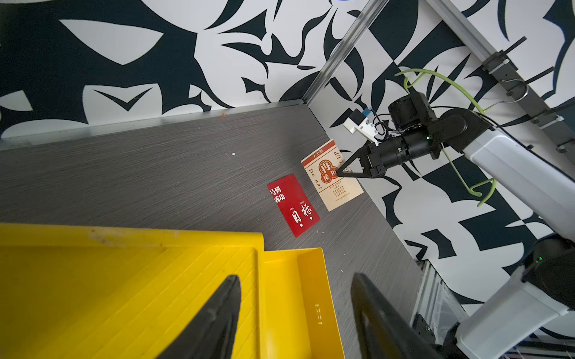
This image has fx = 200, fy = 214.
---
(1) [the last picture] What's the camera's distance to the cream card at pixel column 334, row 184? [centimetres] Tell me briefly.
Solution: 48.5 centimetres.
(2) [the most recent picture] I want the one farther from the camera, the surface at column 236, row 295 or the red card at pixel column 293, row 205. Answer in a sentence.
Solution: The farther one is the red card at pixel column 293, row 205.
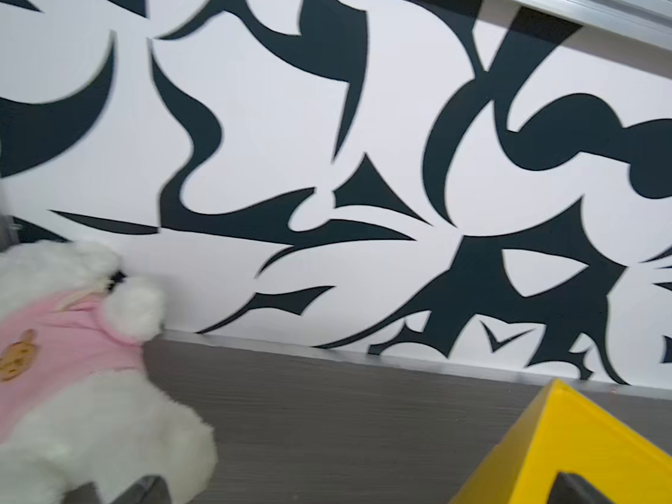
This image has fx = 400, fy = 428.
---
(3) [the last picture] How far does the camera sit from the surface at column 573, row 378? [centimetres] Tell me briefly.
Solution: About 59.8 centimetres from the camera.
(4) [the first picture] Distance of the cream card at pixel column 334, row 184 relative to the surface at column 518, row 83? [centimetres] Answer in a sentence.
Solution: They're about 47.3 centimetres apart.
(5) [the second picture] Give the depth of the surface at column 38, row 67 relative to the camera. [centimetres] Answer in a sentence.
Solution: The camera is 33.3 centimetres from the surface at column 38, row 67.
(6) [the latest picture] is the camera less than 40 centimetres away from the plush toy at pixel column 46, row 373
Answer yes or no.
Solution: Yes
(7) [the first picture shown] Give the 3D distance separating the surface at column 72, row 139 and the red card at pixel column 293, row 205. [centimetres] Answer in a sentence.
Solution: My estimate is 44.1 centimetres.
